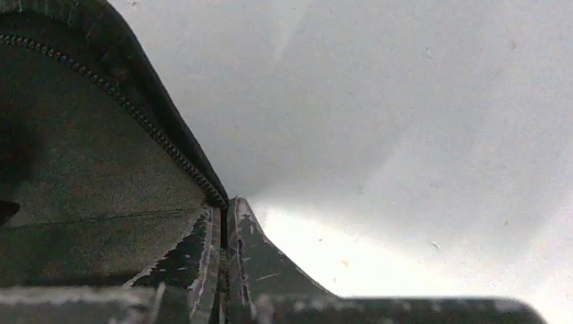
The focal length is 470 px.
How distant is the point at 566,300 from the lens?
13.3cm

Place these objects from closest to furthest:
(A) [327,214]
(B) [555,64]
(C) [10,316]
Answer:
(C) [10,316] < (B) [555,64] < (A) [327,214]

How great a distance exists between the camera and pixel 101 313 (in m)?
0.03

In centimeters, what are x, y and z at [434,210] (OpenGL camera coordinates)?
(4.1, -1.4, -14.0)

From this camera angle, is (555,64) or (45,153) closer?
(555,64)

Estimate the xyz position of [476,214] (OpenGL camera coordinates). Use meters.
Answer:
(0.052, -0.014, -0.137)

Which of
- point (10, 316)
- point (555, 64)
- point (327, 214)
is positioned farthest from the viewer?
point (327, 214)

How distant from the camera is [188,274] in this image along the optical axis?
85 millimetres

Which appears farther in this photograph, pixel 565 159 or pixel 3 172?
pixel 3 172

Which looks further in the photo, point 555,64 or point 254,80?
point 254,80

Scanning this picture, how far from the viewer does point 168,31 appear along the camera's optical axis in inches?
6.22

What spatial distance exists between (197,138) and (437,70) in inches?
3.05

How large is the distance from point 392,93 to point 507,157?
3.4cm

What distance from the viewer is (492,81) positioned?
0.13m

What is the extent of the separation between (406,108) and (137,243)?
0.10 m

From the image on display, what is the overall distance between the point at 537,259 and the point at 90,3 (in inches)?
5.51

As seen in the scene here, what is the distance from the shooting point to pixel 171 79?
0.16 m

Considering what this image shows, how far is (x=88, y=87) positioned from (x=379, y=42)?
8.7 centimetres

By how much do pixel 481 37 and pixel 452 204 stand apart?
0.150ft

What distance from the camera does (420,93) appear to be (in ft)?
0.45

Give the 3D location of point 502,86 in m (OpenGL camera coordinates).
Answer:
(0.056, 0.020, -0.132)

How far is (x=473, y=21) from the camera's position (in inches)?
5.19

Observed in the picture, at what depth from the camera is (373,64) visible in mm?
140
